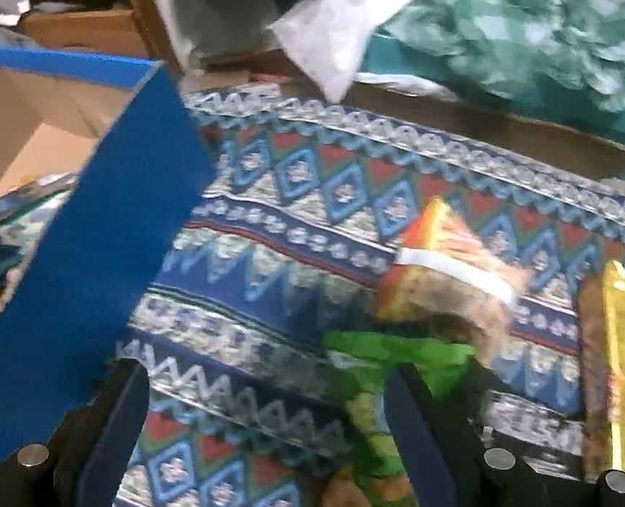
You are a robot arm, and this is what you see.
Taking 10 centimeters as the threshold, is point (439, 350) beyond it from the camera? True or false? true
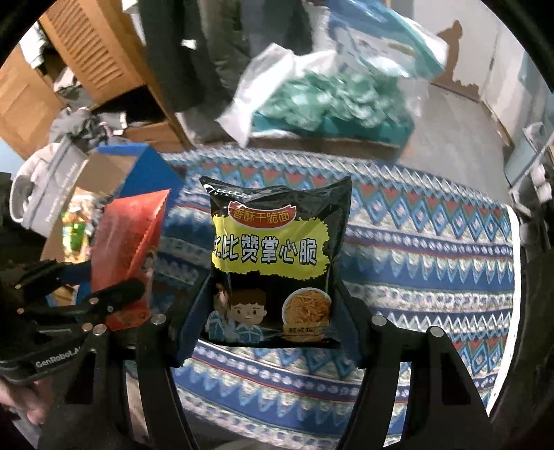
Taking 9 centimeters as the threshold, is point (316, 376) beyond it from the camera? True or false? true
